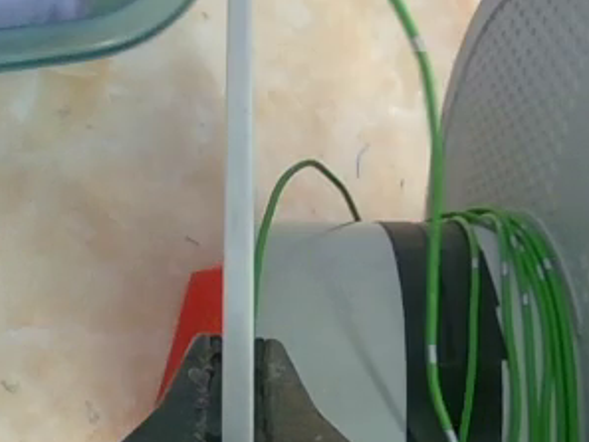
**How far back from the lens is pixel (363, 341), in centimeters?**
roughly 16.9 cm

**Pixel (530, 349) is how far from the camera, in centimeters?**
roughly 16.0 cm

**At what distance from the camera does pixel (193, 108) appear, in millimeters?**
roughly 412 mm

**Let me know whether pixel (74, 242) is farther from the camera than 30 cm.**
yes

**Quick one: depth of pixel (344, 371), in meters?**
roughly 0.165 m

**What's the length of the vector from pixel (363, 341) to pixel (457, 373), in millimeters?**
roughly 19 mm

